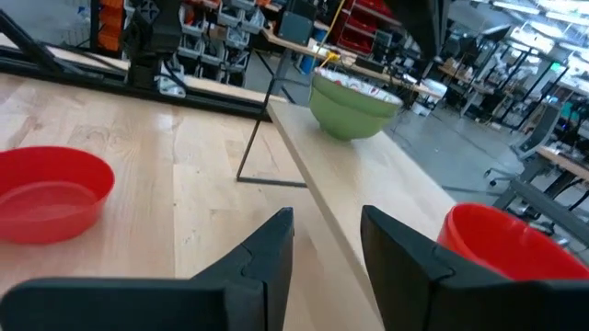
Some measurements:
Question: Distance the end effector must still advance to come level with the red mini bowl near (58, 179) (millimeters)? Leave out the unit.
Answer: 225

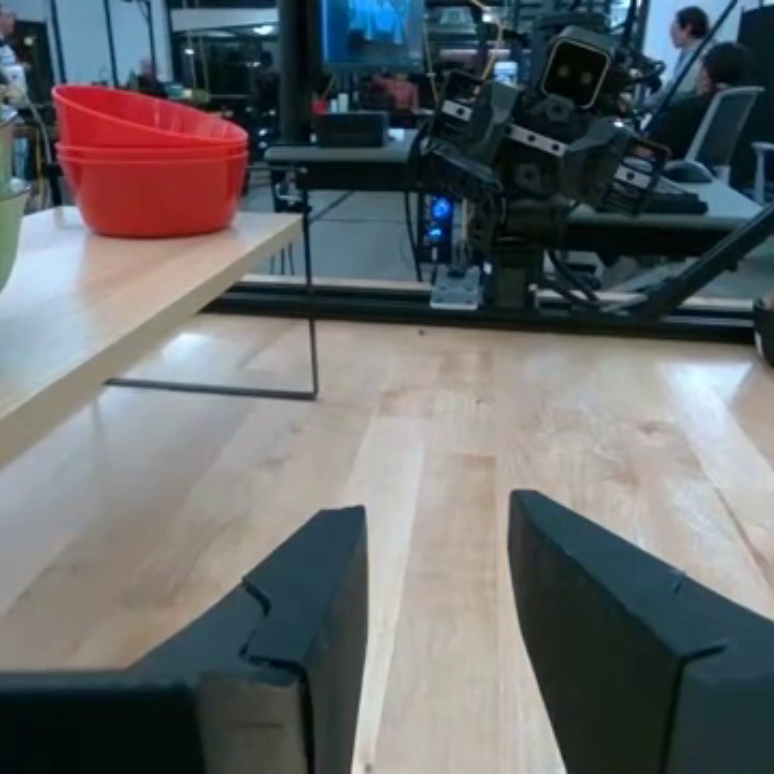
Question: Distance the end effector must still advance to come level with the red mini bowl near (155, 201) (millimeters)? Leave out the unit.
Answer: 323

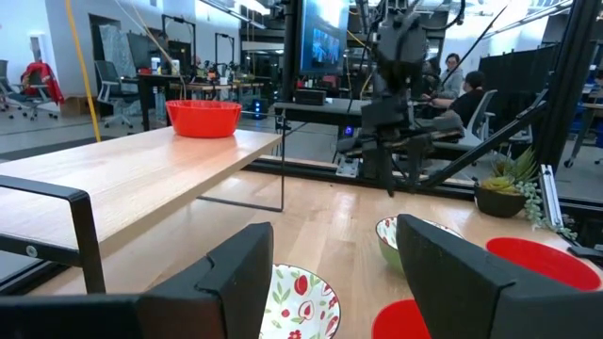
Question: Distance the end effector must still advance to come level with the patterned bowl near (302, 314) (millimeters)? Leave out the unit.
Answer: 144

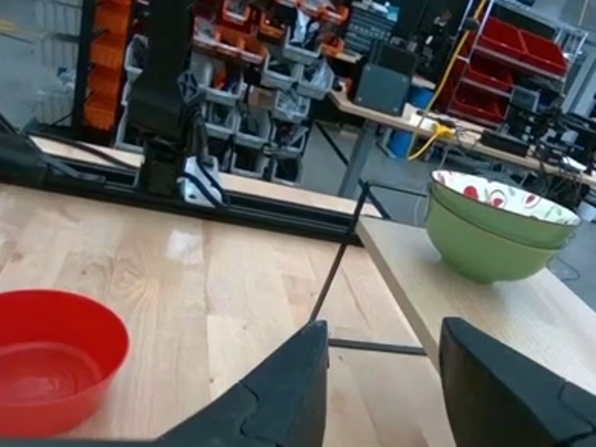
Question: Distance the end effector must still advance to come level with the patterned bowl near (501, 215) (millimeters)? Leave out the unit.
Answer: 221

